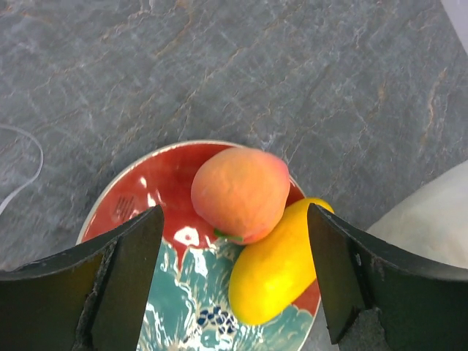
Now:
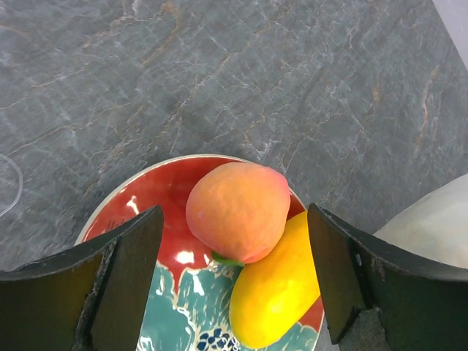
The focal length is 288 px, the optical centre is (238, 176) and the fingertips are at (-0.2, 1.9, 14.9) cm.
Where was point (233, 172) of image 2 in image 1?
[236, 155]
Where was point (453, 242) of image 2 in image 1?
[443, 225]
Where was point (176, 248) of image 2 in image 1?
[181, 228]
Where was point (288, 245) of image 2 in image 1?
[286, 228]
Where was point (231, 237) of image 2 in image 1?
[232, 213]
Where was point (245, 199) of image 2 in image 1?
[246, 180]
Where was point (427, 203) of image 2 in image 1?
[421, 193]
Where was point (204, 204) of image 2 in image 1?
[208, 183]
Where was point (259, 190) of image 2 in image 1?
[260, 172]
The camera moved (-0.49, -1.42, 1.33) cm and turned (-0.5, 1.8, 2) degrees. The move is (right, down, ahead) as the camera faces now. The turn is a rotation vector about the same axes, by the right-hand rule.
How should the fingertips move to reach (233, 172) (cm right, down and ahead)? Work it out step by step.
In image 1: (236, 155)
Lens distortion: small
Corrected for the turn = (236, 155) rotated by (0.5, -1.8, -2) degrees = (226, 153)
Disparity in y = 153 - 172 = -19 px
Pixels from centre = 153 - 176 = -23 px
Depth = (focal length * move down - pixels from centre * move ahead) / disparity = (288 * (-1.42) - (-23) * 1.33) / (-19) = (-408.96 - (-30.59)) / (-19) = -378.37 / (-19) = 19.9 cm
Right of the camera = (x - centre x) * depth / focal length = (233 - 238) * 19.9 / 288 = -0.3 cm
Down from the camera = (y - centre y) * depth / focal length = (172 - 176) * 19.9 / 288 = -0.3 cm
Offset = (right, down, depth) - fingertips = (-0.3, -0.3, 19.9) - (-0.2, 1.9, 14.9) = (-0.1, -2.2, 5.0) cm
Between the fingers? no
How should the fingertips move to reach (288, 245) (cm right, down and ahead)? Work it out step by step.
In image 1: (286, 228)
Lens distortion: small
Corrected for the turn = (286, 228) rotated by (0.5, -1.8, -2) degrees = (278, 224)
Disparity in y = 224 - 245 = -21 px
Pixels from centre = 224 - 176 = 48 px
Depth = (focal length * move down - pixels from centre * move ahead) / disparity = (288 * (-1.42) - 48 * 1.33) / (-21) = (-408.96 - 63.84) / (-21) = -472.8 / (-21) = 22.5 cm
Right of the camera = (x - centre x) * depth / focal length = (288 - 238) * 22.5 / 288 = 3.9 cm
Down from the camera = (y - centre y) * depth / focal length = (245 - 176) * 22.5 / 288 = 5.4 cm
Offset = (right, down, depth) - fingertips = (3.9, 5.4, 22.5) - (-0.2, 1.9, 14.9) = (4.1, 3.5, 7.6) cm
Between the fingers? no
